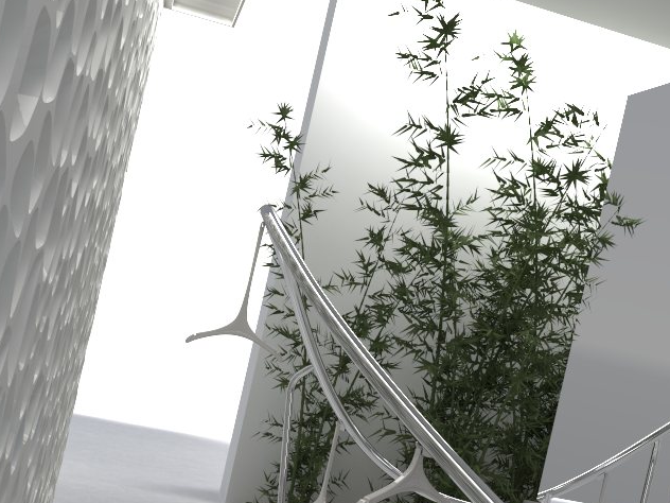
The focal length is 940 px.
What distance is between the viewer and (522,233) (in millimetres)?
6955

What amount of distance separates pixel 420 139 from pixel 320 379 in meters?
2.96

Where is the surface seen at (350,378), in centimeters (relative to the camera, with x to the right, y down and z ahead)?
(12, 99, 728)

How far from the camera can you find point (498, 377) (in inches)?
271

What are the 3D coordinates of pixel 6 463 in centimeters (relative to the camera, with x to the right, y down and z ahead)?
(-68, 44, 194)

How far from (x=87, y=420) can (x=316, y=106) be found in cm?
411

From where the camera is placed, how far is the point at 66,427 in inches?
187

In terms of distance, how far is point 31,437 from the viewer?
2493 mm

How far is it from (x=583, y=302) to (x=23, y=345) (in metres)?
3.14

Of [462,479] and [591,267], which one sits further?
[591,267]

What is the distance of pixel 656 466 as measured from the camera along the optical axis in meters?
3.53

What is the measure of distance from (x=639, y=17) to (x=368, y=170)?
224cm

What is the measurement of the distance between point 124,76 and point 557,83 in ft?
16.9

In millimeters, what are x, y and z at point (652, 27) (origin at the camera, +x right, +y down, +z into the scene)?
(2160, -1522, 6415)

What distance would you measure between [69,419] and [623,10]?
4.32 m

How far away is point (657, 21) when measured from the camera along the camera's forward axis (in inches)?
248

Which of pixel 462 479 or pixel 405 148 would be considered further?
pixel 405 148

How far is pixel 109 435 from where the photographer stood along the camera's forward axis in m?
8.75

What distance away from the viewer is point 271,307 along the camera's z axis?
6.84 metres

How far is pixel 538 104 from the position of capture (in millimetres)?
7569

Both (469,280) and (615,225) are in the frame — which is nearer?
(615,225)

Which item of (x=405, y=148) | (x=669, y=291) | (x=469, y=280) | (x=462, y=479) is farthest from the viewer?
(x=405, y=148)

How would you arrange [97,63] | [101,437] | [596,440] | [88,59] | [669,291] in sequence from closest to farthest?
[88,59] → [97,63] → [669,291] → [596,440] → [101,437]
